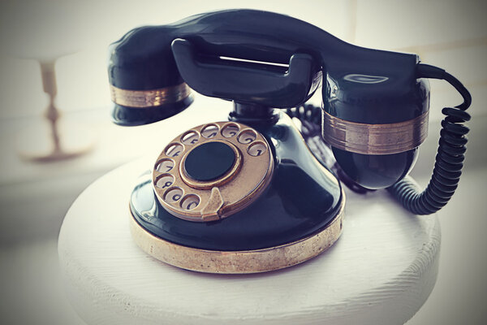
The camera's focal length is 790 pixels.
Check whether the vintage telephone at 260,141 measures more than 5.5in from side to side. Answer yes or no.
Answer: yes
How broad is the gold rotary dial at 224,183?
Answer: 3.3in
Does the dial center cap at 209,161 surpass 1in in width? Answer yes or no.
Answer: yes
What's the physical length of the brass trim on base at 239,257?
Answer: 5.1in
